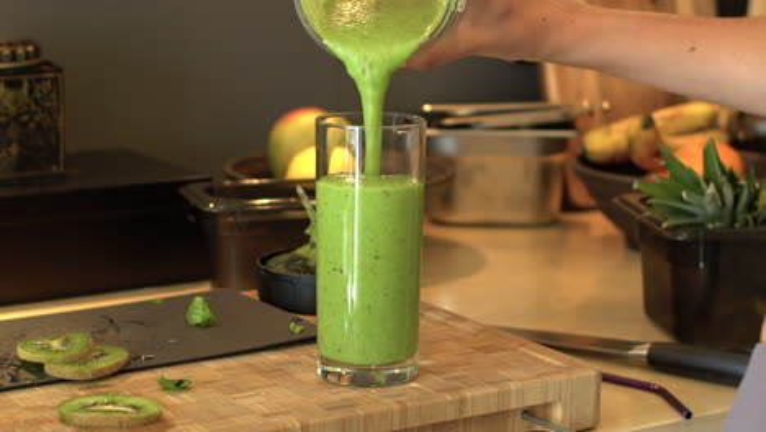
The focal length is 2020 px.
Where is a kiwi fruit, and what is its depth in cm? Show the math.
Pixel: (90, 364)
Edges: (48, 373), (130, 355)
Size in pixels = sqrt((130 - 48)^2 + (373 - 355)^2) = 84 px
Actual size: about 4.9 cm
Depth = focal length * actual size / size in pixels = 2020 * 4.9 / 84 = 117.8 cm
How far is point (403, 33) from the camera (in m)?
1.166
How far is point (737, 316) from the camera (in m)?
1.389
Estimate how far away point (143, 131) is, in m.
1.674
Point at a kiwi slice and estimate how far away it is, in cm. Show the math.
Pixel: (108, 411)
Edges: (59, 411), (161, 411)
Size in pixels = 161 - 59 = 102 px
Actual size: about 5.6 cm
Depth = focal length * actual size / size in pixels = 2020 * 5.6 / 102 = 110.9 cm
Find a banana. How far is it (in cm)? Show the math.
Pixel: (686, 118)
Edges: (655, 121), (720, 112)
Size in pixels = sqrt((720 - 655)^2 + (121 - 112)^2) = 66 px
Actual size: about 5.8 cm
Depth = focal length * actual size / size in pixels = 2020 * 5.8 / 66 = 177.5 cm
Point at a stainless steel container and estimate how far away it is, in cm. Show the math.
Pixel: (501, 175)
Edges: (454, 179), (562, 172)
Size in pixels = sqrt((562 - 454)^2 + (179 - 172)^2) = 108 px
Actual size: about 9.3 cm
Depth = focal length * actual size / size in pixels = 2020 * 9.3 / 108 = 173.9 cm
